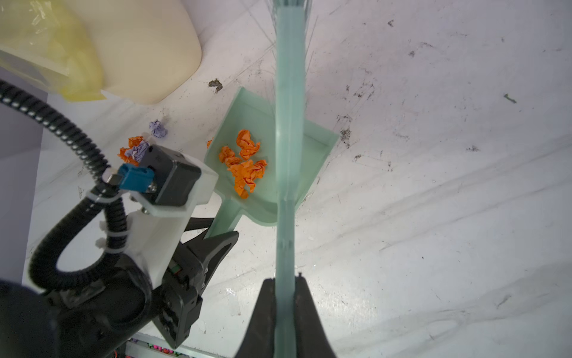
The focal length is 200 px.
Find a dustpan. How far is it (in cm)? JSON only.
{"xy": [251, 111], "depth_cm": 26.8}
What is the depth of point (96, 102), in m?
0.471
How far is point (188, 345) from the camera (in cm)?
33.8
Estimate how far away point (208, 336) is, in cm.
33.0
